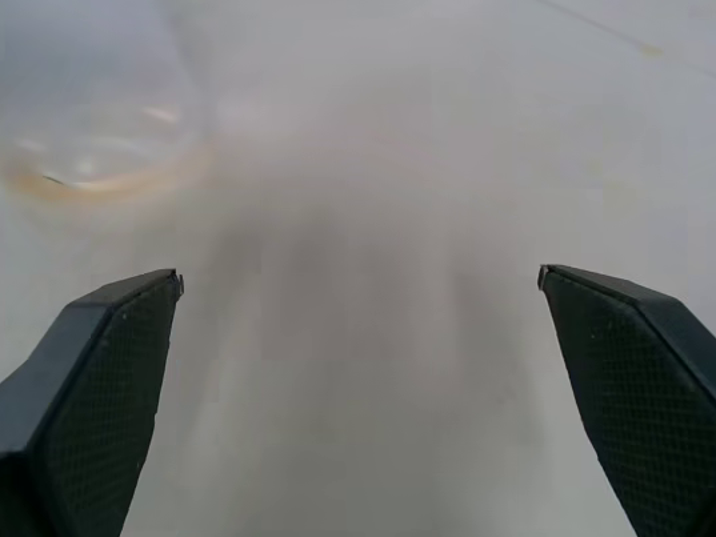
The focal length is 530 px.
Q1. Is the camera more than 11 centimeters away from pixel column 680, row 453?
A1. Nope.

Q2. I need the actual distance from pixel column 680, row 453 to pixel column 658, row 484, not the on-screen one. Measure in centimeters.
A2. 0.7 centimeters.

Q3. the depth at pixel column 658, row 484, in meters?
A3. 0.070 meters.

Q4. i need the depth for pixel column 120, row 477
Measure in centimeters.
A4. 7.1 centimeters.

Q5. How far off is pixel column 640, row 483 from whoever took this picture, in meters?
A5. 0.074 meters.

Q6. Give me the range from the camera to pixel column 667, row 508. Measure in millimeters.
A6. 69 millimeters.

